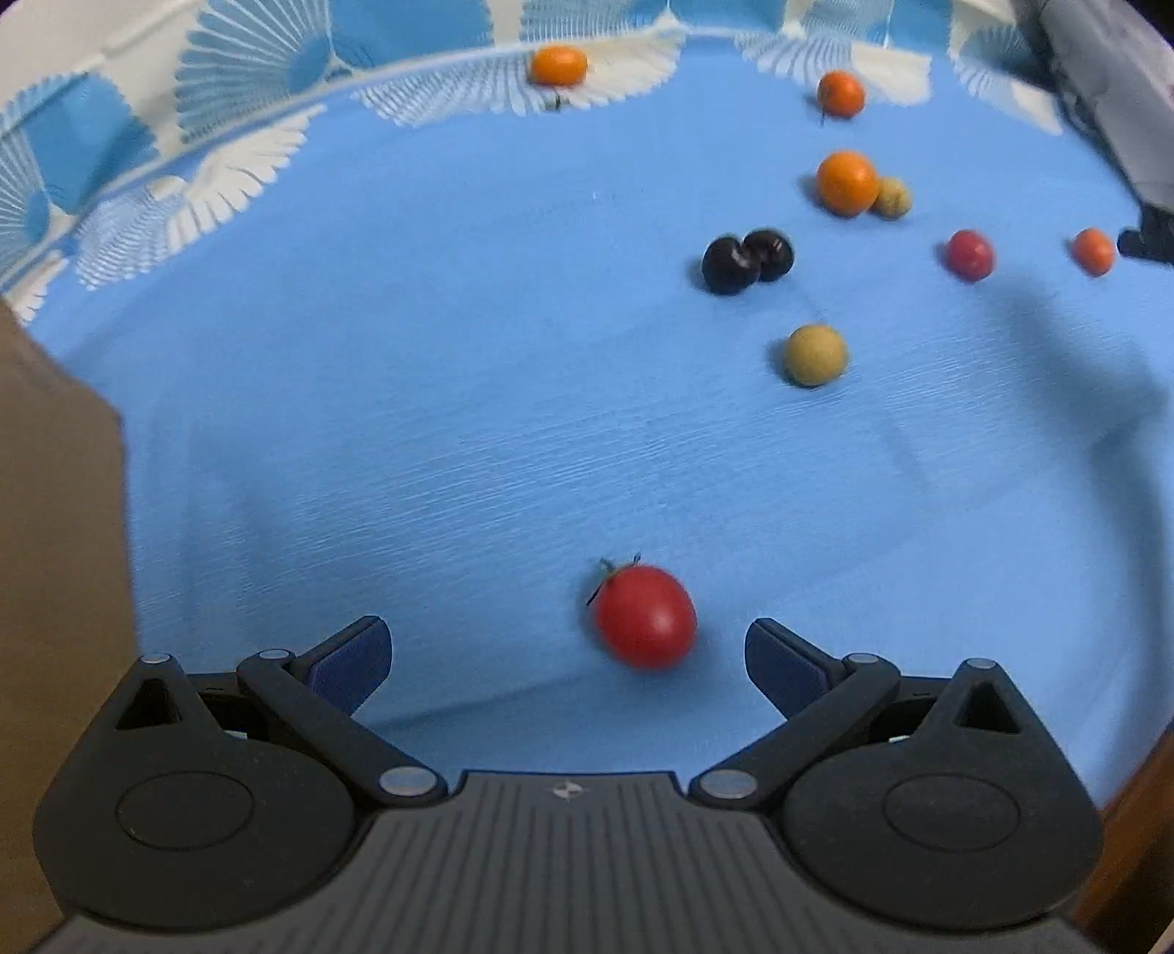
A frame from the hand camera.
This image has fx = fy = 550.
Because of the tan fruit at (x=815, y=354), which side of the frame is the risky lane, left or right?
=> right
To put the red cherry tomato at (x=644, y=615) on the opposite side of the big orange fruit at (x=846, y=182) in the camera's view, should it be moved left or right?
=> right
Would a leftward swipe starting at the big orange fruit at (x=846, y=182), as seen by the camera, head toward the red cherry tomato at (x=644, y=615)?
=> yes
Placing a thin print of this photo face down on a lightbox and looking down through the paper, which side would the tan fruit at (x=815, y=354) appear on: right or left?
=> left
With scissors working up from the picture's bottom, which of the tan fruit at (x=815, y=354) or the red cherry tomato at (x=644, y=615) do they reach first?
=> the red cherry tomato
